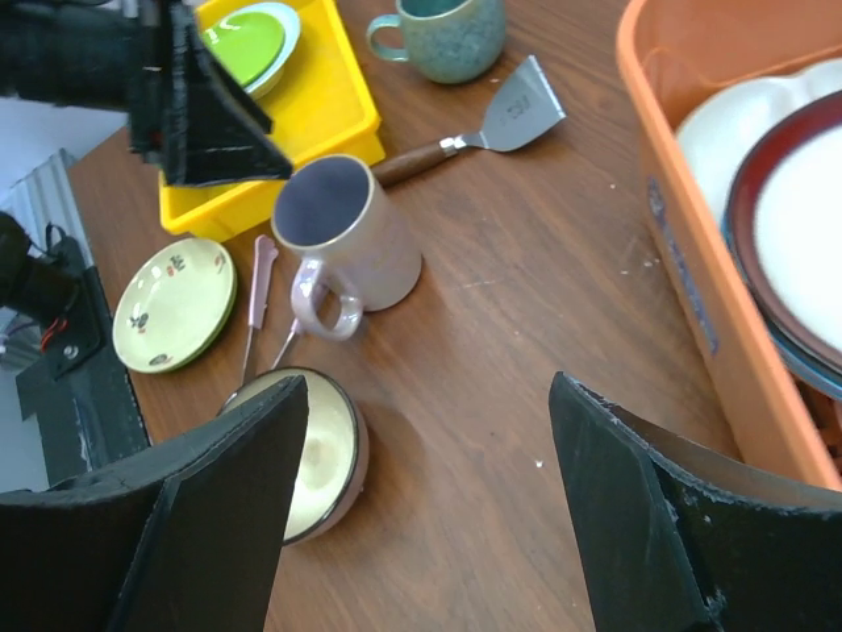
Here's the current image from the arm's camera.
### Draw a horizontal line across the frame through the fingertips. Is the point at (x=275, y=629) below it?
Yes.

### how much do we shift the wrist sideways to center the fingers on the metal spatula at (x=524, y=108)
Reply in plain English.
Looks like 88 mm to the right.

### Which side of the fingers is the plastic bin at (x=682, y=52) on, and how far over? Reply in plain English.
It comes to 170 mm to the right.

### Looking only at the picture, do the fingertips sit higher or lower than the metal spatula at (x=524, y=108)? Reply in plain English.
In the picture, the fingertips appear lower than the metal spatula at (x=524, y=108).

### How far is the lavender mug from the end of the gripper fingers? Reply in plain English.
About 309 mm from the lavender mug.

